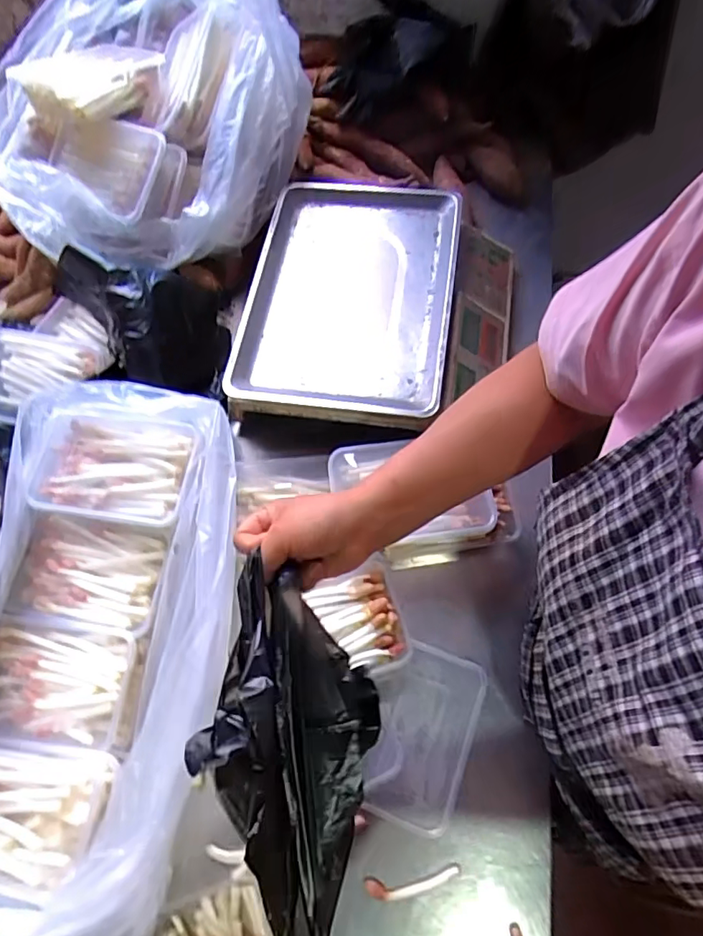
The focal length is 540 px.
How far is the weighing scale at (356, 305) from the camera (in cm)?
67.9
